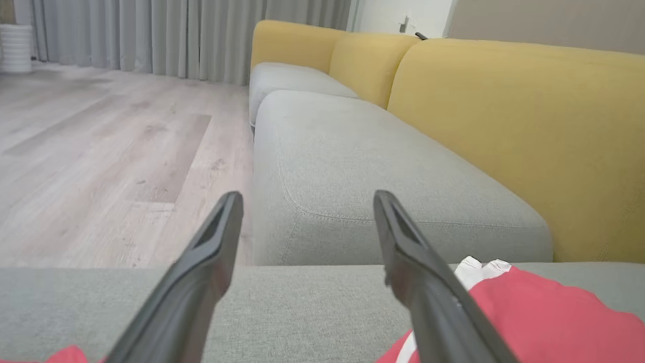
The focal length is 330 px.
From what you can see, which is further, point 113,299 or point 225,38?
point 225,38

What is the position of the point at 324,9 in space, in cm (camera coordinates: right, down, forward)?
(2.6, -174.4, 328.8)

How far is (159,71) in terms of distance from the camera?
3.168m

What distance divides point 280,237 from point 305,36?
2.395m

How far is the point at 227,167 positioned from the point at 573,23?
1351 millimetres

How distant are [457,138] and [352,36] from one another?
1.509 metres

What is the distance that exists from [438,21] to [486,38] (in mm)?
413

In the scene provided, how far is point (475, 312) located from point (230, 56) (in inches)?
140.98

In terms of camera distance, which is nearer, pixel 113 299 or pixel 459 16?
pixel 113 299

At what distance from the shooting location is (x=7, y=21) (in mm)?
2196

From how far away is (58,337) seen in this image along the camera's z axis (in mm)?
224

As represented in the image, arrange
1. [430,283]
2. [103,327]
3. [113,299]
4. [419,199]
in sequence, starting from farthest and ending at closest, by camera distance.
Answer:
[419,199]
[113,299]
[103,327]
[430,283]

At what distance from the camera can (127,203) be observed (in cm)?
104.5

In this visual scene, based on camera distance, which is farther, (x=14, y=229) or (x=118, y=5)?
(x=118, y=5)

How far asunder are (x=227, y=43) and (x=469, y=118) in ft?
9.392

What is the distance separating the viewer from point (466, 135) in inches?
39.81

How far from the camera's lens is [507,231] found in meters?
0.620

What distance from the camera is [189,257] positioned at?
0.249 ft

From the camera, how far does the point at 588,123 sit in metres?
0.664

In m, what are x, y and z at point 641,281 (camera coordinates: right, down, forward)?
(0.430, 0.134, 0.446)

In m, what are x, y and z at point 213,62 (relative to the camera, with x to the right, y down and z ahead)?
(-1.097, -1.204, 3.250)

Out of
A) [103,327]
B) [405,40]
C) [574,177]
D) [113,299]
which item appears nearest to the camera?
[103,327]

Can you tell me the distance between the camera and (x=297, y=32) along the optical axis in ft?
8.545
